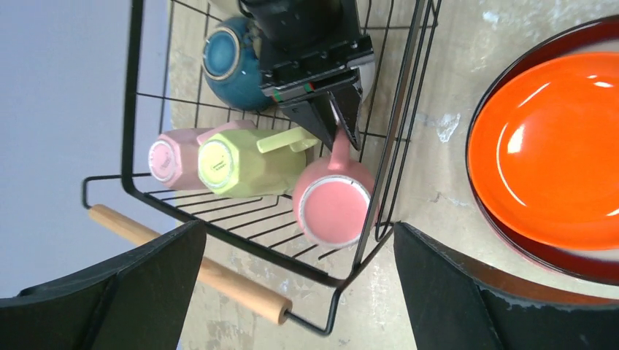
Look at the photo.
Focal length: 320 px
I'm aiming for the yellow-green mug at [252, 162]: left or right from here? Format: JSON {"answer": "left"}
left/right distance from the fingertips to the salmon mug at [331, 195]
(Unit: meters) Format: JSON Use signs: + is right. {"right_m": 0.022}
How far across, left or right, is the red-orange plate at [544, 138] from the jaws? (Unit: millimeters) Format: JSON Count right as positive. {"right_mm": 200}
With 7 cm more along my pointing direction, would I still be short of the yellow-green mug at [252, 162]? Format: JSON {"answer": true}
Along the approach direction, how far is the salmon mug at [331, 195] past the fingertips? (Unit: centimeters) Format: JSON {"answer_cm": 7.6}
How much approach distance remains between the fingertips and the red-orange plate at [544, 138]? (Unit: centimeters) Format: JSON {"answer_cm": 11.6}
